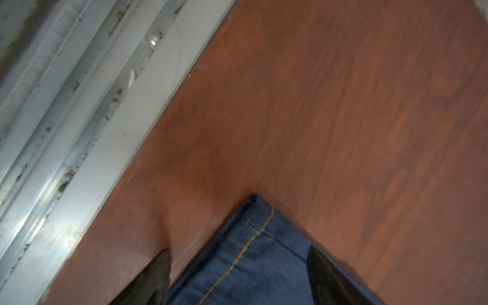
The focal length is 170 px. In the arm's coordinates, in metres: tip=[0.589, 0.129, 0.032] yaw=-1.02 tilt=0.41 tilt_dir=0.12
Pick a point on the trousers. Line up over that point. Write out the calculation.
Trousers: at (263, 263)
Going straight down, the gripper lands at: (235, 244)
Error right in the picture ≈ 0.018 m
Error up in the picture ≈ -0.016 m
Picture right, in the arm's axes = (cos(yaw), sin(yaw)) = (cos(-1.02), sin(-1.02)) = (0.523, -0.852)
Picture up, in the arm's axes = (-sin(yaw), cos(yaw)) = (0.852, 0.523)
Move = error right × picture right + error up × picture up = 0.018 × (0.523, -0.852) + (-0.016) × (0.852, 0.523) = (-0.004, -0.024) m
Goal = tip + move = (0.589, 0.129) + (-0.004, -0.024) = (0.585, 0.105) m
Distance to move = √((-0.004)² + (-0.024)²) = 0.024 m
Lined up before moving (within 0.02 m)? 0.024 ≥ 0.02, so no
